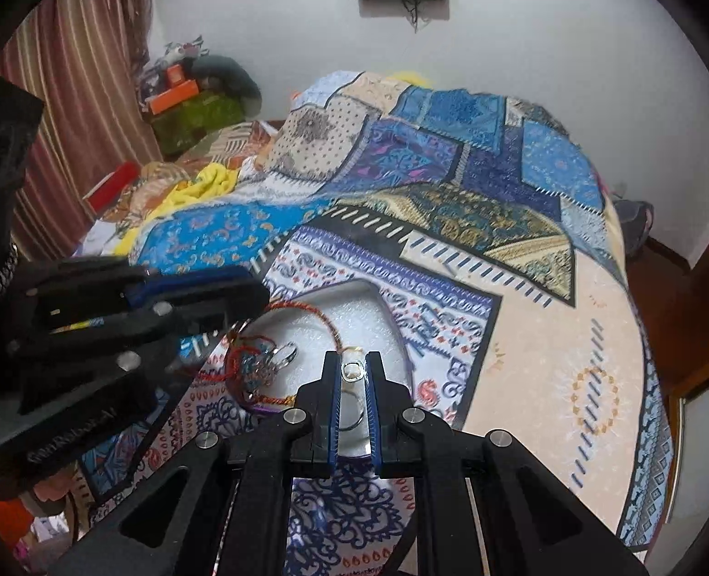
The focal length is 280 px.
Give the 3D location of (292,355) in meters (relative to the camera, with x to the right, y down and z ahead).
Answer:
(-0.033, 0.036, 0.144)

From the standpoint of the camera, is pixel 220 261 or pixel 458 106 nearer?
pixel 220 261

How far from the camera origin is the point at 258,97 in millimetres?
1384

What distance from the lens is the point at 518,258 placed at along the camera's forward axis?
0.692ft

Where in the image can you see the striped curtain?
(77, 94)

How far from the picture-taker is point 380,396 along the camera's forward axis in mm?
89

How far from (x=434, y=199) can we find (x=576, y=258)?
158mm

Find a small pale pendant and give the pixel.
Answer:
(351, 371)

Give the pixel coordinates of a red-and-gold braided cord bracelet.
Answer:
(326, 320)

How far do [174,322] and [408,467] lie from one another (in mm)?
85

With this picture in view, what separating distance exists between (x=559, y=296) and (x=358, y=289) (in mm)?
174

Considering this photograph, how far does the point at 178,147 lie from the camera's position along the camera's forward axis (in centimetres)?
130.2

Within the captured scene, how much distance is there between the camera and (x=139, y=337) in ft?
0.217

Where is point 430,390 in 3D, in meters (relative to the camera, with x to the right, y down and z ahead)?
(0.046, 0.062, 0.159)

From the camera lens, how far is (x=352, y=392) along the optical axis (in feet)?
0.445

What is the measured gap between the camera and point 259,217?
0.276 metres

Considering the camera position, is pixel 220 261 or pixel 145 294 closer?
pixel 145 294

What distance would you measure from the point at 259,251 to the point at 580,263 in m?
0.301

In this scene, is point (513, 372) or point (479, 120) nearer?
point (513, 372)

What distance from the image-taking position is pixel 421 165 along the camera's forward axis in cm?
41.6
